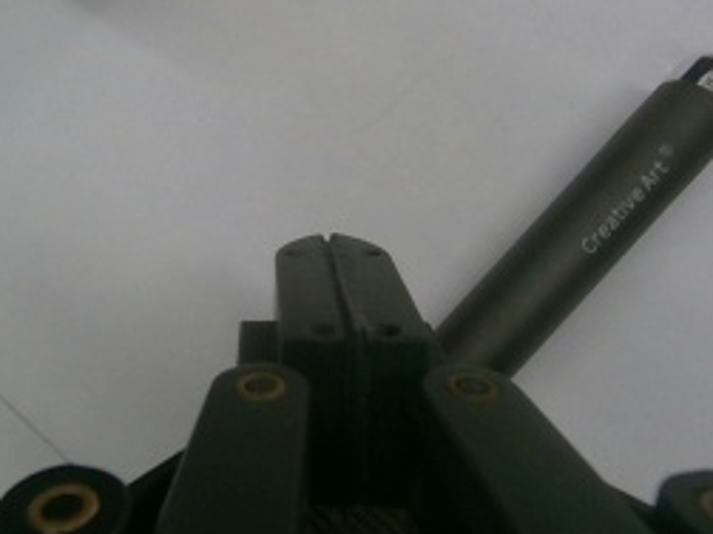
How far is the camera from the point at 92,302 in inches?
5.99

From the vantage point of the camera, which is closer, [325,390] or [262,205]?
[325,390]

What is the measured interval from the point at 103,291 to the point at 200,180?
3.8cm

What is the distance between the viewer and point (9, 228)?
0.156 meters

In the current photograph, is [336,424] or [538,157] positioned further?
[538,157]

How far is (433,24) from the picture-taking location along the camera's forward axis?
0.551 feet

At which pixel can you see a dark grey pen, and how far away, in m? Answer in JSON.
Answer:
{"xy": [592, 211], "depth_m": 0.139}

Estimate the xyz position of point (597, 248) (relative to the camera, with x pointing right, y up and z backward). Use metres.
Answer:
(0.050, 0.004, -0.139)

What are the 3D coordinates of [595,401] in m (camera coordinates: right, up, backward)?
(0.053, -0.031, -0.149)

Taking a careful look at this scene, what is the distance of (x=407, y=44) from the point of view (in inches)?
6.56

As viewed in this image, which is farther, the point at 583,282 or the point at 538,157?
the point at 538,157

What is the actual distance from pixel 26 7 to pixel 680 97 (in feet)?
0.566

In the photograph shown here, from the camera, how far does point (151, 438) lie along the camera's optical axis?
0.478 feet

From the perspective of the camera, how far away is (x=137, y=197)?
0.158 metres

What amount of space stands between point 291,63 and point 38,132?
73 millimetres

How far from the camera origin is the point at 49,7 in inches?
6.65

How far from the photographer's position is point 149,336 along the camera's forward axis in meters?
0.151

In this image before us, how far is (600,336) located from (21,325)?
0.143 meters
